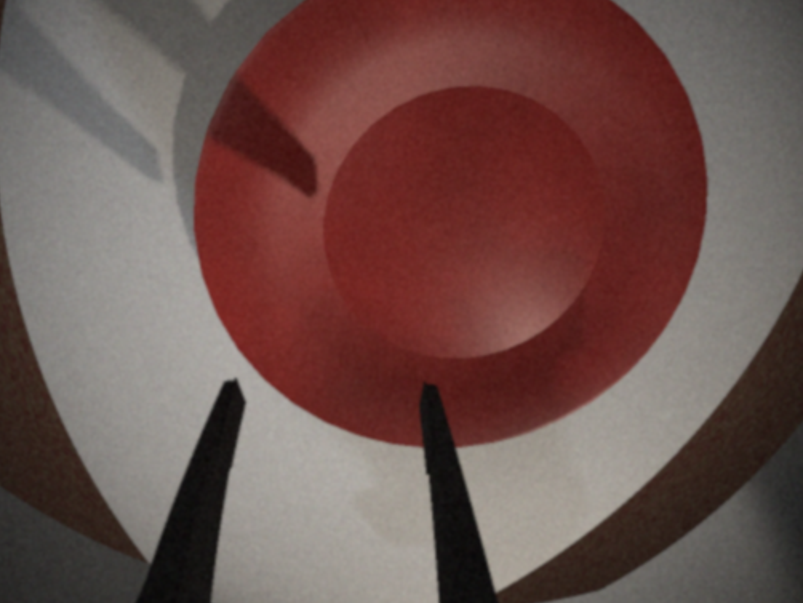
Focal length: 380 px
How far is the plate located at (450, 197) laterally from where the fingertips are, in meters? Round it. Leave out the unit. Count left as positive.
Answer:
-0.04
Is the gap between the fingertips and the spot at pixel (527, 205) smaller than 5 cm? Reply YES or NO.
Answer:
NO
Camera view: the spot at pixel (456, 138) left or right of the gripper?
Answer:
right
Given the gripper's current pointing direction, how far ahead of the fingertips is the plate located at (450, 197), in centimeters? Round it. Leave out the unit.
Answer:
6
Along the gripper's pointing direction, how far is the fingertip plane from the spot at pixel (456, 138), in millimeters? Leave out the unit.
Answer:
68
